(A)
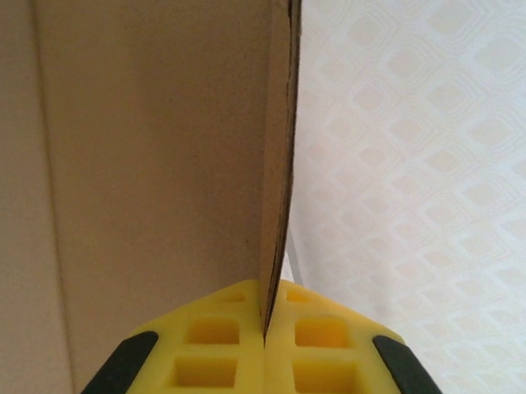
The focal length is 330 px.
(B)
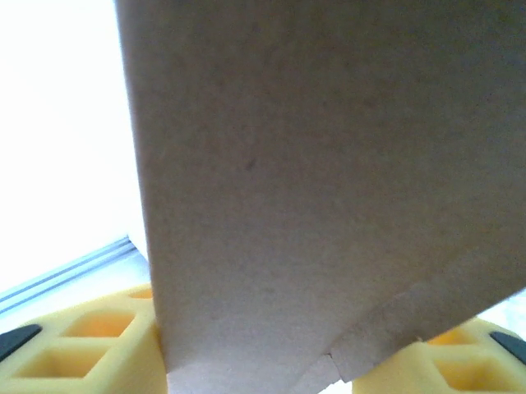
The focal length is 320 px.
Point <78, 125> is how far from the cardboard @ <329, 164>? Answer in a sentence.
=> Taking depth into account, the cardboard @ <329, 164> and point <78, 125> are 613 mm apart.
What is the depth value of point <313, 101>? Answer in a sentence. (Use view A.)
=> The distance between the lens and point <313, 101> is 374 mm.
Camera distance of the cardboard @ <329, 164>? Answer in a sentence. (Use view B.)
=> Seen from the camera, the cardboard @ <329, 164> lies at a depth of 43 mm.
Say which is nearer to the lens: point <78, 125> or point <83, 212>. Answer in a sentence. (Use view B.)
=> In the depth comparison of point <78, 125> and point <83, 212>, the closer one is point <78, 125>.
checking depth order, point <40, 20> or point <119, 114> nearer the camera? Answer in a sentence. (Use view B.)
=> From the camera's viewpoint, the closer of point <40, 20> and point <119, 114> is point <40, 20>.
